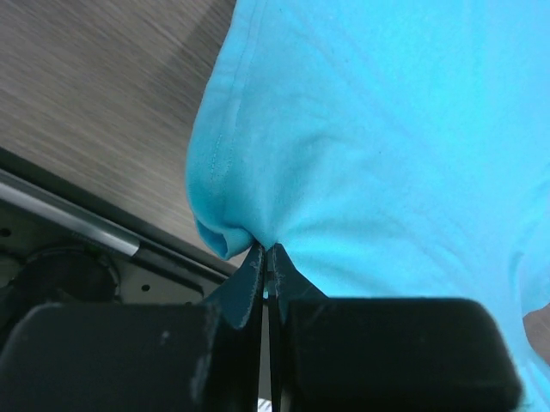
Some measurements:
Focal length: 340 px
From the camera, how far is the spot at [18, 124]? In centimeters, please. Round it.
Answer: Roughly 20 centimeters
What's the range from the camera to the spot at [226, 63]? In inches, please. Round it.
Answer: Roughly 9 inches
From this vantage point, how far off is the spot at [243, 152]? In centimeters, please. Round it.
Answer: Roughly 23 centimeters
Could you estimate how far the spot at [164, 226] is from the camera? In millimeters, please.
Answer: Roughly 263 millimeters
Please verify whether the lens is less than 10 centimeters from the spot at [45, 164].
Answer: No
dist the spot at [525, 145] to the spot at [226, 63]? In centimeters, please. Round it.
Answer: Roughly 32 centimeters
